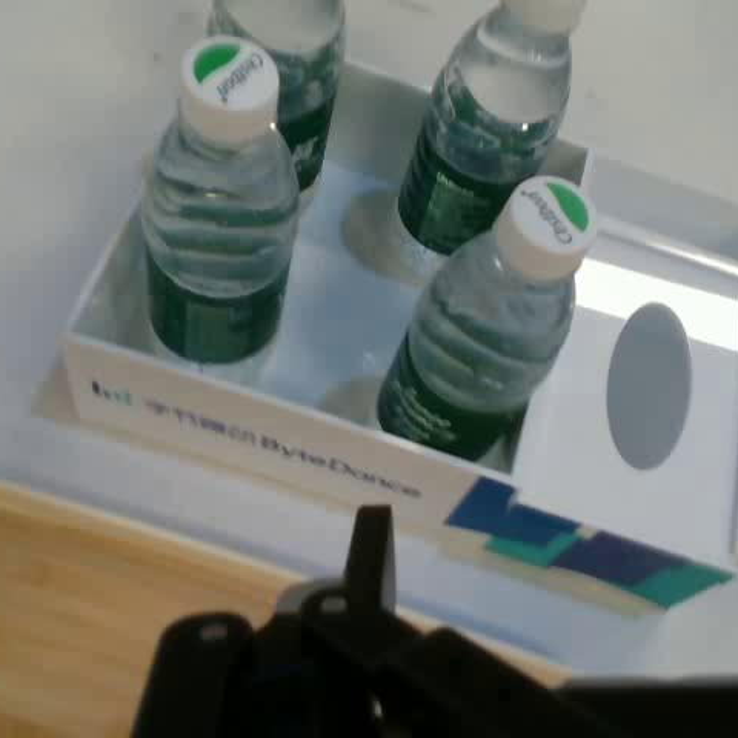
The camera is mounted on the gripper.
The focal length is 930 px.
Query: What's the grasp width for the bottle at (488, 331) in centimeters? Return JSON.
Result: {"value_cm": 5.3}
